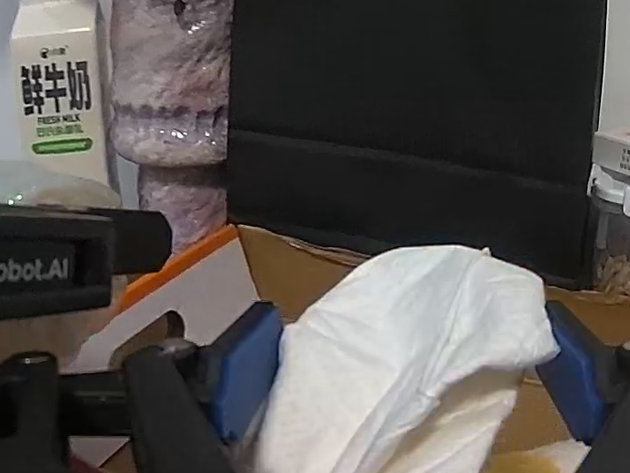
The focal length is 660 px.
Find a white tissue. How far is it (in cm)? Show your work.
Pixel: (399, 371)
Edge pixels: (277, 376), (529, 367)
Size in pixels = sqrt((529 - 277)**2 + (376 - 367)**2) = 252 px
True size ~ 4.5 cm
Depth = focal length * true size / size in pixels = 660 * 4.5 / 252 = 11.8 cm
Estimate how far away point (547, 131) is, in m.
0.38
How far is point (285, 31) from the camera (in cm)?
42.9
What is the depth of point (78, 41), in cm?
45.3
